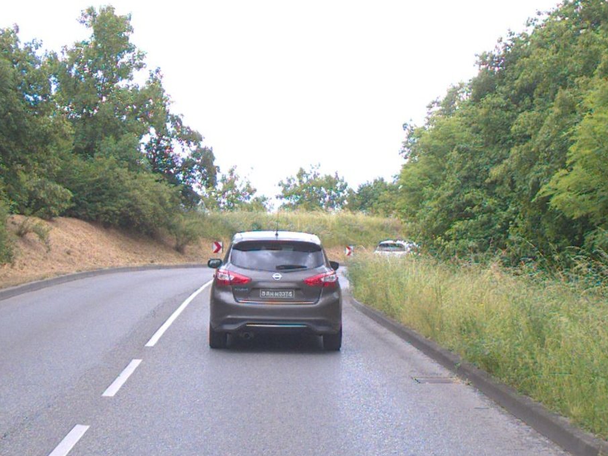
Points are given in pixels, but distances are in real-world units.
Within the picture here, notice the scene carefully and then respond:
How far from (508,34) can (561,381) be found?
16720 millimetres

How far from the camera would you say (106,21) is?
54.7 metres

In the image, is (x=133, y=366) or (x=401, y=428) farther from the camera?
(x=133, y=366)

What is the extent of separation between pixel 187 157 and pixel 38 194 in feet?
59.2

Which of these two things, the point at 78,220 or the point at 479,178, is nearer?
the point at 479,178

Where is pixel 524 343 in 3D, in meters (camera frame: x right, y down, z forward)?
(2.08, 1.04, 10.32)

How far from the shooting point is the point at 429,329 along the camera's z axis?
15407mm

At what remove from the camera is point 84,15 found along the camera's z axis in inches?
2143

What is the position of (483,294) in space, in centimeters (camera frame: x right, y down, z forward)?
(235, 83, 1437)

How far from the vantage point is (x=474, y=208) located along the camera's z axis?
22.7m

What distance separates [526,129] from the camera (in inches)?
887

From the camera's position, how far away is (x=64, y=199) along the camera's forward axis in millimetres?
46282

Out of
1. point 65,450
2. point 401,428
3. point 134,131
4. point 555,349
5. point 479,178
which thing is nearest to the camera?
point 65,450

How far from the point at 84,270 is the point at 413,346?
19753 mm

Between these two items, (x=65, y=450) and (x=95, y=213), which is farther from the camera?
(x=95, y=213)

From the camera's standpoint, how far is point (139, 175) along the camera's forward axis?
165 feet

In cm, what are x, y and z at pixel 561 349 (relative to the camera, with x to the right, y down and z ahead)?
(226, 102, 965)

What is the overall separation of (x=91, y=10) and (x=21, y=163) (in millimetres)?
19327

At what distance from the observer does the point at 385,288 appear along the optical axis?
64.8ft

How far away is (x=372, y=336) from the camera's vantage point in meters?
16.6

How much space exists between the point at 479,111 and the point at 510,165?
4.13m

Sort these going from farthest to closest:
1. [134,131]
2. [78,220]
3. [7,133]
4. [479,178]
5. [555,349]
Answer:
[134,131] > [78,220] > [7,133] > [479,178] > [555,349]

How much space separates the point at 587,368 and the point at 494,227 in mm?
14368
